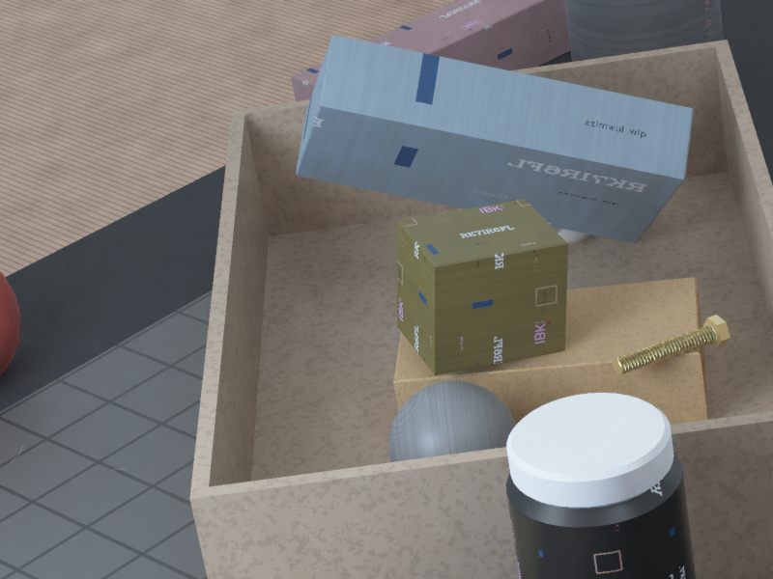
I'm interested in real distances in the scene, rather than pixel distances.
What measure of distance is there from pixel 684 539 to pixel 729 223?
0.38 metres

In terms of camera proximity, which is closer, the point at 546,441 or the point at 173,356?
the point at 546,441

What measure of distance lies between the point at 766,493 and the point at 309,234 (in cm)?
41.9

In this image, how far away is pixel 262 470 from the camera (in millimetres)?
1221

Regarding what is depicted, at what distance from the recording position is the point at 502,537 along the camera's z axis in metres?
1.08

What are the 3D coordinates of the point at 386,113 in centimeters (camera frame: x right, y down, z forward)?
(0.0, -8.3, 125.9)

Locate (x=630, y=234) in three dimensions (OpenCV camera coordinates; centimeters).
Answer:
(12.2, -2.8, 135.0)

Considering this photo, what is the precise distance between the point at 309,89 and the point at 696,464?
518 millimetres

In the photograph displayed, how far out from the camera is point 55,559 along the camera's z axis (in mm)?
1187

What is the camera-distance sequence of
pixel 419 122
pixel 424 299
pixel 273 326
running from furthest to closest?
1. pixel 273 326
2. pixel 419 122
3. pixel 424 299

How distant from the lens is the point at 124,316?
1.39 metres

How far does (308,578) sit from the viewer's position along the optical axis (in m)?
1.09

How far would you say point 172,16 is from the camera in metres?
3.41

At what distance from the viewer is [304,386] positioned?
1284 millimetres

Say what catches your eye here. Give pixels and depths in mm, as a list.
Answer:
- box [481, 286]: 1167 mm

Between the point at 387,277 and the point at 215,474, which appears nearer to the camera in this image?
the point at 215,474

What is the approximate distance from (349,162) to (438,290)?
0.569 ft

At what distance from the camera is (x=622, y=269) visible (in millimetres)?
1339
